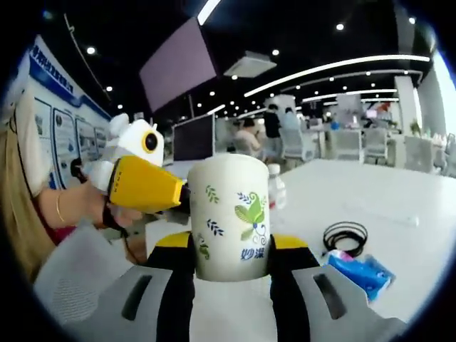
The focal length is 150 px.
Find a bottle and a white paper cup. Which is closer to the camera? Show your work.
Bottle: pixel (278, 192), depth ~ 36.5 cm
White paper cup: pixel (226, 183), depth ~ 8.9 cm
Compare the depths: 8.9 < 36.5
Answer: white paper cup
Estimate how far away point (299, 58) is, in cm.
269.9
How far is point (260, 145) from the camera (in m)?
2.753
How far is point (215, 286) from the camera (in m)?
0.228
